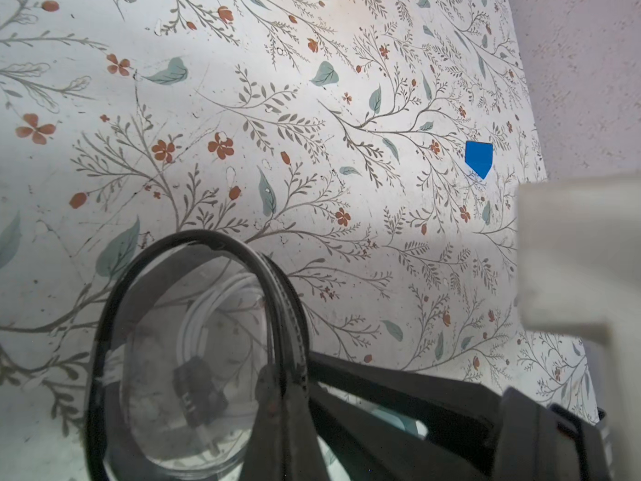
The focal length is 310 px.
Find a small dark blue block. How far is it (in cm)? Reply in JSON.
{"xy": [478, 151], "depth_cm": 37.3}
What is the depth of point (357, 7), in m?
0.299
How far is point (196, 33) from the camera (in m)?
0.199
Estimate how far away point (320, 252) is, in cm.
21.8
